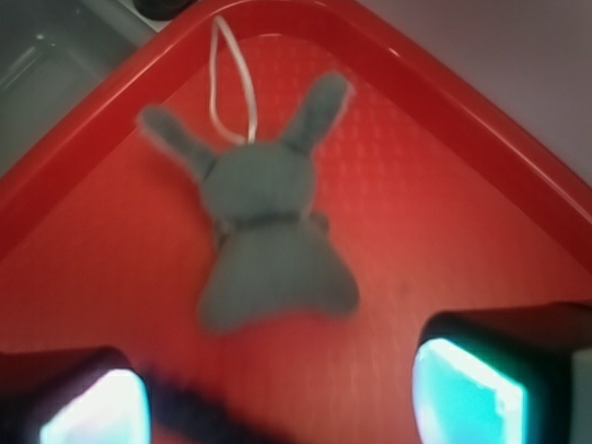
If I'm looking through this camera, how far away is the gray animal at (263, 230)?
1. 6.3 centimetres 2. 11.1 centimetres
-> 2. 11.1 centimetres
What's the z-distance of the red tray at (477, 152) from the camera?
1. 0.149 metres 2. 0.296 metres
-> 1. 0.149 metres
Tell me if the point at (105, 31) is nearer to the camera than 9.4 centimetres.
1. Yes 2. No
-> 2. No
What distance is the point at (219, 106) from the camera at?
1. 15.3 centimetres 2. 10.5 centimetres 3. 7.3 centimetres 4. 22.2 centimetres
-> 1. 15.3 centimetres
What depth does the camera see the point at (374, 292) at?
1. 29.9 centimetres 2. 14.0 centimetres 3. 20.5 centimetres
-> 2. 14.0 centimetres
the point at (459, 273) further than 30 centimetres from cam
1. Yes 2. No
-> 2. No
